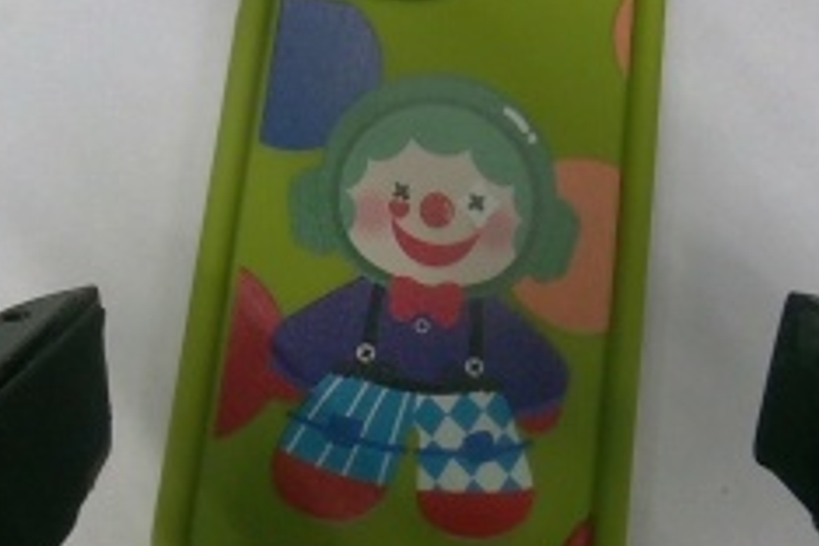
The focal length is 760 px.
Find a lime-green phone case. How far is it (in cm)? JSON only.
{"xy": [397, 484], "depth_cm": 12.2}
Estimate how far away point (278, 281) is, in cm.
12.6
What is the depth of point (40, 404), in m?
0.075
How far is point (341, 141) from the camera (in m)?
0.129
